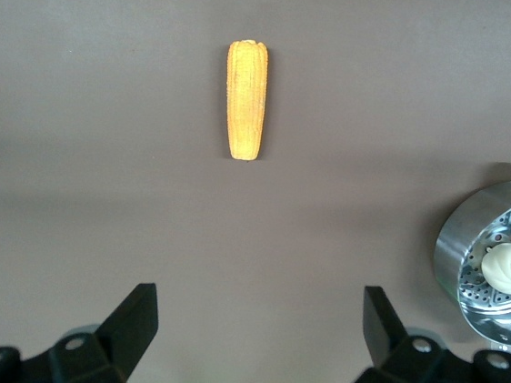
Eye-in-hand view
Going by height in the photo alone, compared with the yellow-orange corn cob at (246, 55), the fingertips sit lower.
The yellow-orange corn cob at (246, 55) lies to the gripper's left.
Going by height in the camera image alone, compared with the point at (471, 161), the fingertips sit lower.
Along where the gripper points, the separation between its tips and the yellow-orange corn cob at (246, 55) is 290 mm.
